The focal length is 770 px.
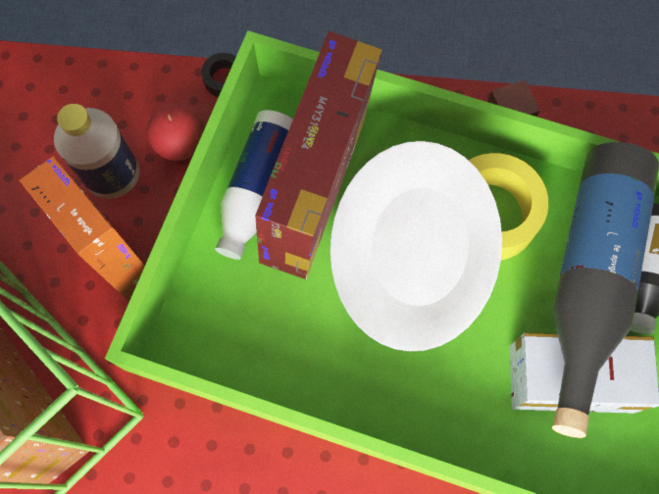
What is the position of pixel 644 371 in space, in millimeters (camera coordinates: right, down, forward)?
(314, 125, 758)

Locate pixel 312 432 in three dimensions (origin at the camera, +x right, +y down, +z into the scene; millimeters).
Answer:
(-17, 190, 785)

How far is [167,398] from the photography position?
83.3cm

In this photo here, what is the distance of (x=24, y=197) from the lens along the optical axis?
35.71 inches

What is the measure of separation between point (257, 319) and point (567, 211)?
379mm

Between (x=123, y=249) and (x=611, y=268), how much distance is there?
1.548 ft

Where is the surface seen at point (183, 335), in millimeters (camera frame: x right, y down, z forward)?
(-160, 98, 851)

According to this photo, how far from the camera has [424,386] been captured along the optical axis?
2.722 ft

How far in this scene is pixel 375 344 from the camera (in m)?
0.84

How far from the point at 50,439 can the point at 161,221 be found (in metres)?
0.31

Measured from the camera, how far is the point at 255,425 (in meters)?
0.82

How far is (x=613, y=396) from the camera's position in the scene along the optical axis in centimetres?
75.1

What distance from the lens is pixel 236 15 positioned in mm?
1994

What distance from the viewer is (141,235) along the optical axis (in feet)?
2.92

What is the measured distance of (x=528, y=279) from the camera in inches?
34.07
